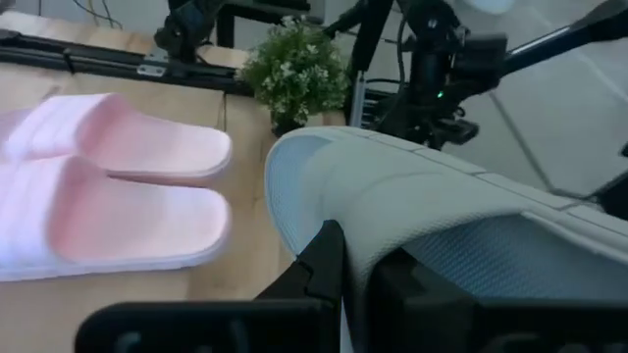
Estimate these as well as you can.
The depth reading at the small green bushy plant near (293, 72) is 52.1 cm.
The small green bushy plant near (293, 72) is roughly 16.5 cm across.
